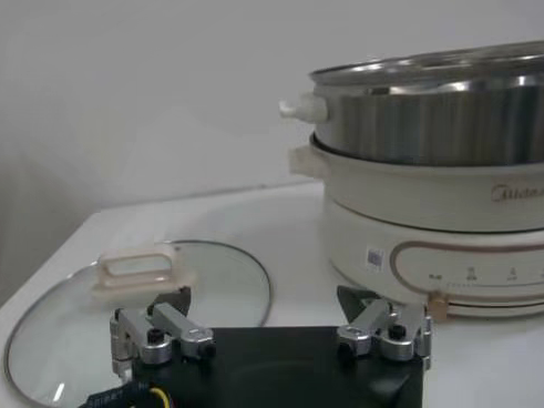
Need depth of the cover at x=222, y=277 from the camera. Answer: 43.8 centimeters
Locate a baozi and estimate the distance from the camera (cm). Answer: baozi not found
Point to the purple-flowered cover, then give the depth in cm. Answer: no purple-flowered cover visible
